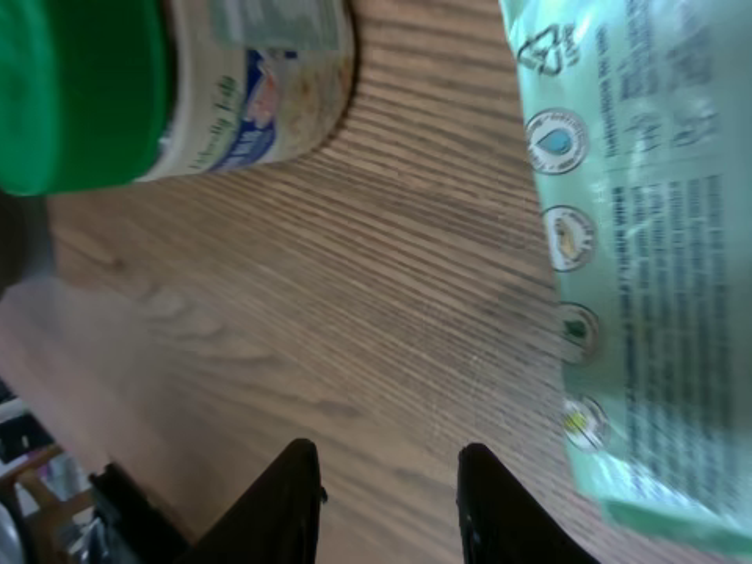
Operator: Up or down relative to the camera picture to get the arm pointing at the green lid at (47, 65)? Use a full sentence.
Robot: To point right at the green lid at (47, 65), the image-frame shift for the gripper is up.
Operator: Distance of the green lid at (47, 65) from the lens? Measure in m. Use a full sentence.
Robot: The green lid at (47, 65) appears at a camera distance of 0.093 m.
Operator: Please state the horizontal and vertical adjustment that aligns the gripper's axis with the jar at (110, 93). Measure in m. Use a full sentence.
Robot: Relative to where the gripper currently aims, the jar at (110, 93) lies 0.057 m to the left and 0.063 m up.
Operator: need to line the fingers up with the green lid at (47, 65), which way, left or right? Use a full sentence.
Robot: With respect to the fingers, the green lid at (47, 65) is located on the left.
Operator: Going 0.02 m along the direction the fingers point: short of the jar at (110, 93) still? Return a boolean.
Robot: True
